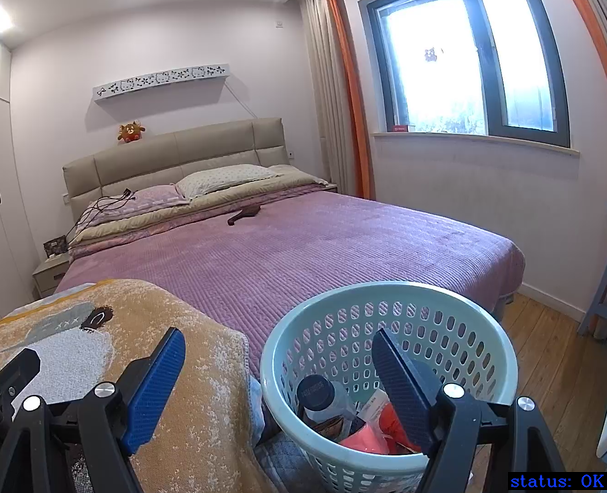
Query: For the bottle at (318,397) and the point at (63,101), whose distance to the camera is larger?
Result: the point at (63,101)
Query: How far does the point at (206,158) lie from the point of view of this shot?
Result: about 2.042 meters
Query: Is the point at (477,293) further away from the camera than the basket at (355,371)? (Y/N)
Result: Y
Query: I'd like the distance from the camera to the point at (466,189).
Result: about 1.573 meters
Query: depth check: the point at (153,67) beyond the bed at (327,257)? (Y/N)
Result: Y
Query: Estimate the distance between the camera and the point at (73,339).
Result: about 0.255 meters
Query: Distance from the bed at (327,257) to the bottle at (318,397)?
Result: about 0.634 meters
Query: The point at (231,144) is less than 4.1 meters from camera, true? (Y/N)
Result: Y
